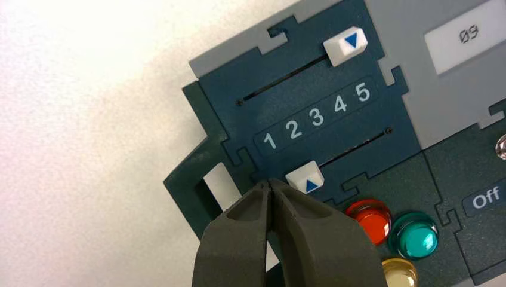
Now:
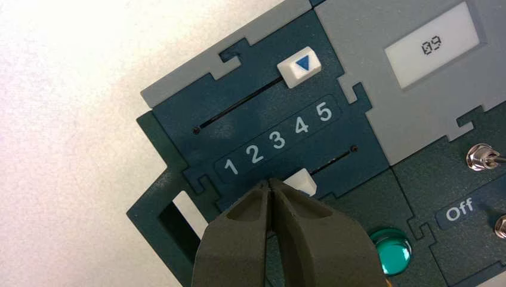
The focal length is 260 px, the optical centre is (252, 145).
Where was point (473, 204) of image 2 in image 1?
[500, 192]
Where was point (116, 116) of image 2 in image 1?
[145, 95]
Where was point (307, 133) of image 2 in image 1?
[345, 112]
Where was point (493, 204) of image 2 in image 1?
out of view
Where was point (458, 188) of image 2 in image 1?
[486, 175]
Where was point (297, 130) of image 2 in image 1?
[336, 108]
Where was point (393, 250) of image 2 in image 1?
[420, 233]
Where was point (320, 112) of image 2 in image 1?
[359, 92]
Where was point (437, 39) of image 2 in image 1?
[475, 28]
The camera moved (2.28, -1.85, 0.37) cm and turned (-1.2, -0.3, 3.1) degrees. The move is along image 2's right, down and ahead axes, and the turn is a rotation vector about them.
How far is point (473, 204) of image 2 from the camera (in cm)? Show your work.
Match in image 1: (500, 192)
Lens distortion: small
Corrected for the turn = (500, 192) rotated by (1.2, 0.3, -3.1) degrees = (504, 173)
Shift in x = 504 − 473 = 31 px
Pixels from centre = 504 − 252 = 252 px
Depth = (focal length × move right − pixels from centre × move ahead) / shift = (260 × 2.28 − 252 × 0.37) / 31 = (592.8 − 93.24) / 31 = 499.56 / 31 = 16.1 cm
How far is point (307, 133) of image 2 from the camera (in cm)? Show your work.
Match in image 1: (345, 112)
Lens distortion: small
Corrected for the turn = (345, 112) rotated by (1.2, 0.3, -3.1) degrees = (345, 101)
Shift in x = 345 − 307 = 38 px
Pixels from centre = 345 − 252 = 93 px
Depth = (focal length × move right − pixels from centre × move ahead) / shift = (260 × 2.28 − 93 × 0.37) / 38 = (592.8 − 34.41) / 38 = 558.39 / 38 = 14.7 cm
